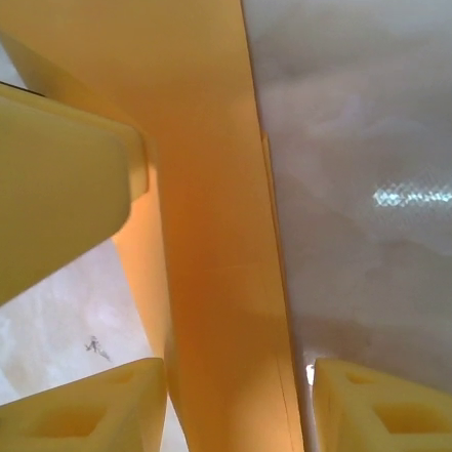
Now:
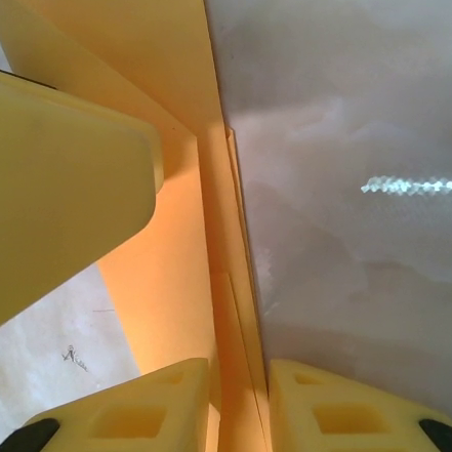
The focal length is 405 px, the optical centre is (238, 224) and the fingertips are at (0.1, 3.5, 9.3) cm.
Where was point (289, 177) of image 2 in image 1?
[311, 168]
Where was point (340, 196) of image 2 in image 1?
[357, 183]
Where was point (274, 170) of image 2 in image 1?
[297, 162]
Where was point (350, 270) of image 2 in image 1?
[366, 250]
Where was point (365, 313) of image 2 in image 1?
[381, 289]
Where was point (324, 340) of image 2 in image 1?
[345, 318]
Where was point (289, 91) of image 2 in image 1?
[311, 91]
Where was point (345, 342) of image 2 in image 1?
[364, 319]
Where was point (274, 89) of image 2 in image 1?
[297, 90]
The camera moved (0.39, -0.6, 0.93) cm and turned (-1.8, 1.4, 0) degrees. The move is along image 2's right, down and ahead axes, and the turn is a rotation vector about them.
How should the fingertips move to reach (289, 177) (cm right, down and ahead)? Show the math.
Match in image 1: (311, 168)
Lens distortion: small
With the camera's turn undone = (311, 168) rotated by (1.8, -1.4, 0) degrees = (301, 155)
Shift in y = 155 - 177 = -22 px
Pixels from centre = 155 - 224 = -69 px
Depth = (focal length * move down - pixels from centre * move ahead) / shift = (405 * (-0.6) - (-69) * 0.93) / (-22) = (-243 - (-64.17)) / (-22) = -178.83 / (-22) = 8.1 cm
Right of the camera = (x - centre x) * depth / focal length = (289 - 238) * 8.1 / 405 = 1.0 cm
Down from the camera = (y - centre y) * depth / focal length = (177 - 224) * 8.1 / 405 = -0.9 cm
Offset = (right, down, depth) - fingertips = (1.0, -0.9, 8.1) - (0.1, 3.5, 9.3) = (0.9, -4.4, -1.2) cm
Between the fingers? no
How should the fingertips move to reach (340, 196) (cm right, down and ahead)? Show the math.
Match in image 1: (357, 183)
Lens distortion: small
With the camera's turn undone = (357, 183) rotated by (1.8, -1.4, 0) degrees = (347, 170)
Shift in y = 170 - 196 = -26 px
Pixels from centre = 170 - 224 = -54 px
Depth = (focal length * move down - pixels from centre * move ahead) / shift = (405 * (-0.6) - (-54) * 0.93) / (-26) = (-243 - (-50.22)) / (-26) = -192.78 / (-26) = 7.4 cm
Right of the camera = (x - centre x) * depth / focal length = (340 - 238) * 7.4 / 405 = 1.9 cm
Down from the camera = (y - centre y) * depth / focal length = (196 - 224) * 7.4 / 405 = -0.5 cm
Offset = (right, down, depth) - fingertips = (1.9, -0.5, 7.4) - (0.1, 3.5, 9.3) = (1.8, -4.0, -1.9) cm
Between the fingers? no
